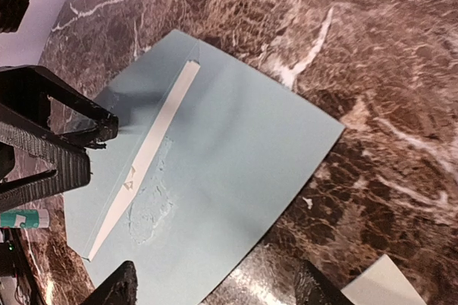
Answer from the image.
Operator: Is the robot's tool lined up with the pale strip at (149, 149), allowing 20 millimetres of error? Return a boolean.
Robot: False
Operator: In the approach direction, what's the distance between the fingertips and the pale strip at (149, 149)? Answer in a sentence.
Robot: In the pointing direction, the distance still to close between the jaws and the pale strip at (149, 149) is 9.1 centimetres.
